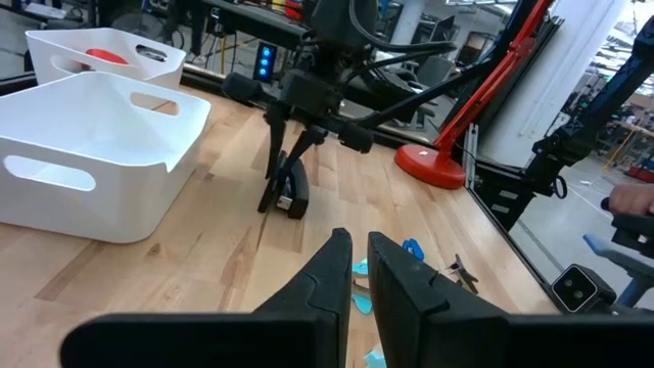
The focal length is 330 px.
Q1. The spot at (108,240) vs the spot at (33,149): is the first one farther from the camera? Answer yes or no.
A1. Yes

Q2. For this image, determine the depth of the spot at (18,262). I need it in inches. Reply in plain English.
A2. About 9.3 inches.

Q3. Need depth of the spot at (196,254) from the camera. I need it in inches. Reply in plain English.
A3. It's 11.5 inches away.

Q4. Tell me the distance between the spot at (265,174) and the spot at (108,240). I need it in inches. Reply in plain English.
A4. About 8.4 inches, straight-line.

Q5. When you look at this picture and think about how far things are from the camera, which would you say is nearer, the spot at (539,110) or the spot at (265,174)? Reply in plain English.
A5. The spot at (265,174) is nearer.

